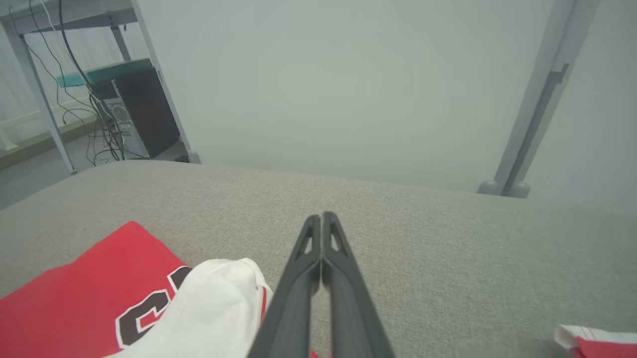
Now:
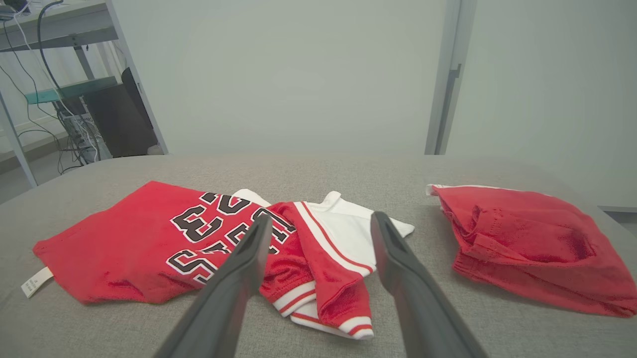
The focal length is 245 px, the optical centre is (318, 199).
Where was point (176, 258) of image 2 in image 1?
out of view
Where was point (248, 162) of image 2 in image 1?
[261, 193]
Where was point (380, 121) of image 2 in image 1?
[440, 133]
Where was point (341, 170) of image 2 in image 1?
[390, 228]
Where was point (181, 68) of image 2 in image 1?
[203, 56]
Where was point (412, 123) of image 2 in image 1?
[483, 139]
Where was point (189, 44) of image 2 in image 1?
[212, 28]
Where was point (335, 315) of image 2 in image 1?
out of view
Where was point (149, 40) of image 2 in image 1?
[169, 21]
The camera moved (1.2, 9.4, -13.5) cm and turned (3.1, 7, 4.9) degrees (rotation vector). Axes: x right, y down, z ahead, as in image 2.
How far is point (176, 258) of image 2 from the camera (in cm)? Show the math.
Match in image 1: out of view, so can't triangulate
Estimated depth: about 22.8 cm
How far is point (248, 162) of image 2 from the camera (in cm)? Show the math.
Match in image 1: (261, 193)
Lens distortion: small
Corrected for the turn = (261, 193) rotated by (-3.1, -7, -4.9) degrees = (229, 213)
Parallax in y = 213 - 162 = 51 px
Pixels from centre = 213 - 199 = 14 px
Depth = (focal length * move down - pixels from centre * move ahead) / parallax = (245 * 9.4 - 14 * (-13.5)) / 51 = (2303 - (-189)) / 51 = 2492 / 51 = 48.9 cm
